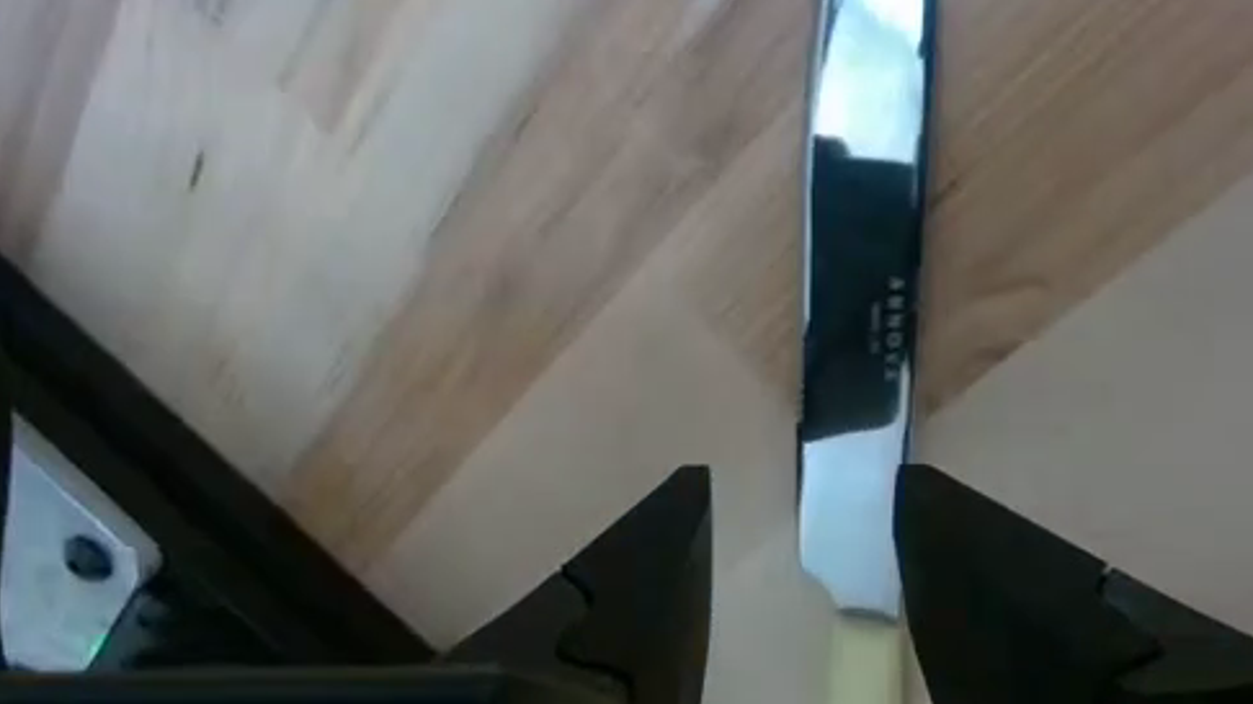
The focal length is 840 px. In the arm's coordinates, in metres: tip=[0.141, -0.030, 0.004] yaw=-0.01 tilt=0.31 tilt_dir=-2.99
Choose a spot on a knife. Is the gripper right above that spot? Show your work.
Knife: at (870, 65)
Spot straight below the gripper: (828, 448)
Gap right in the picture ≈ 0.003 m
Gap up in the picture ≈ 0.054 m
Picture right, in the arm's axes = (cos(yaw), sin(yaw)) = (cos(-0.01), sin(-0.01)) = (1.000, -0.010)
Picture up, in the arm's axes = (-sin(yaw), cos(yaw)) = (0.010, 1.000)
Move = gap right · picture right + gap up · picture up = 0.003 · (1.000, -0.010) + 0.054 · (0.010, 1.000) = (0.004, 0.054) m
New position = tip + move = (0.141, -0.030) + (0.004, 0.054) = (0.145, 0.024) m
Length of the move = √(0.004² + 0.054²) = 0.054 m
Lined up (within 0.02 m)? 0.054 ≥ 0.02, so no
